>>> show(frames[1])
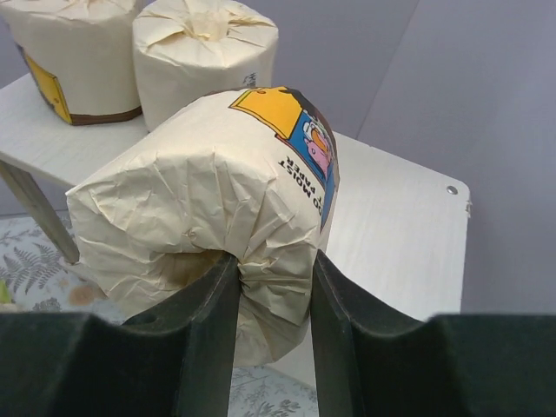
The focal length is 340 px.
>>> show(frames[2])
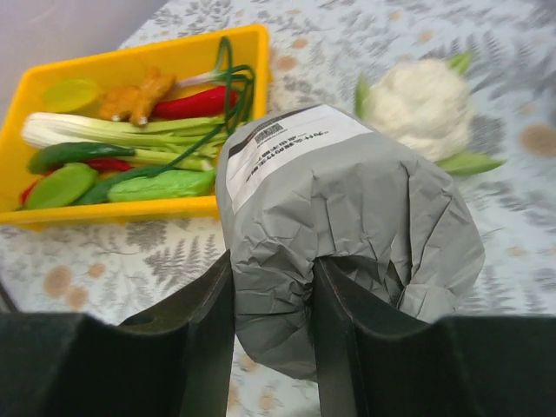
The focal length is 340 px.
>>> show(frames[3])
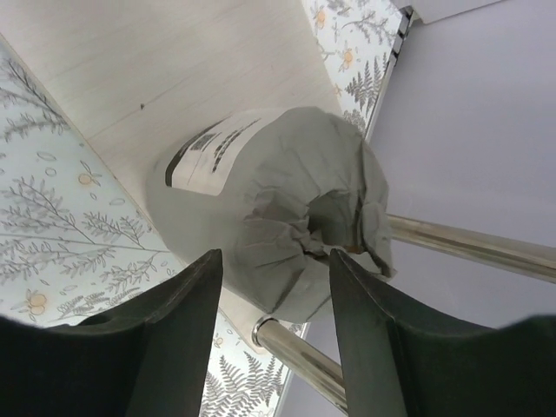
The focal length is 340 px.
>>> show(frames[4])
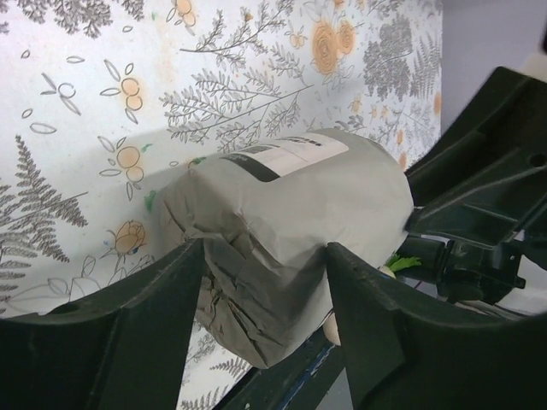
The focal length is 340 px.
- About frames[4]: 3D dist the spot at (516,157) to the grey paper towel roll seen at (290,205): 14.7 cm
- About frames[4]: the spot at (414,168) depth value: 20.8 cm
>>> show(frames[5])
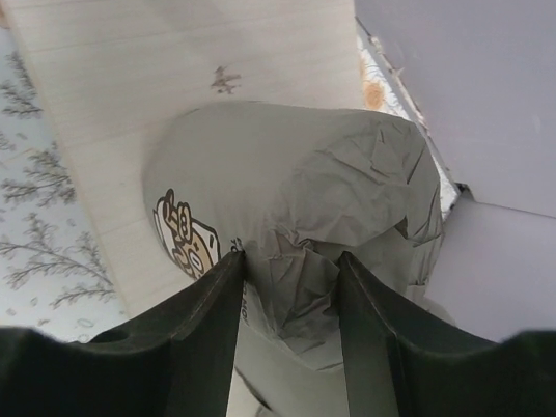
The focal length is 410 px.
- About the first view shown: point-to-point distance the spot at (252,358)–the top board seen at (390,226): 21.7 cm
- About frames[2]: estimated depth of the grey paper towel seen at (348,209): 11.9 cm
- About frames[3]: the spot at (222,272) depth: 14.4 cm
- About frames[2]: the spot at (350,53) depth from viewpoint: 45.4 cm
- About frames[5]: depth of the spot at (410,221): 15.7 cm
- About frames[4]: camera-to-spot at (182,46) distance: 19.5 cm
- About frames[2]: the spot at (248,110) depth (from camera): 43.3 cm
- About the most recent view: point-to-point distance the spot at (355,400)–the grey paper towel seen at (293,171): 7.0 cm
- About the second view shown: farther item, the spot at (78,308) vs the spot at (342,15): the spot at (342,15)
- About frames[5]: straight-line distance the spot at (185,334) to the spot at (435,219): 12.9 cm
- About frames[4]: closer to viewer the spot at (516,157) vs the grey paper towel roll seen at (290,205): the grey paper towel roll seen at (290,205)
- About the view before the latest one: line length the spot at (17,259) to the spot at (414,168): 21.7 cm
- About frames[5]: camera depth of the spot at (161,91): 21.0 cm
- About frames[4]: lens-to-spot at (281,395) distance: 32.6 cm
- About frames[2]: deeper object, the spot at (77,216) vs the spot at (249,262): the spot at (77,216)
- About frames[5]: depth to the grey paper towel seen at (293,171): 13.3 cm
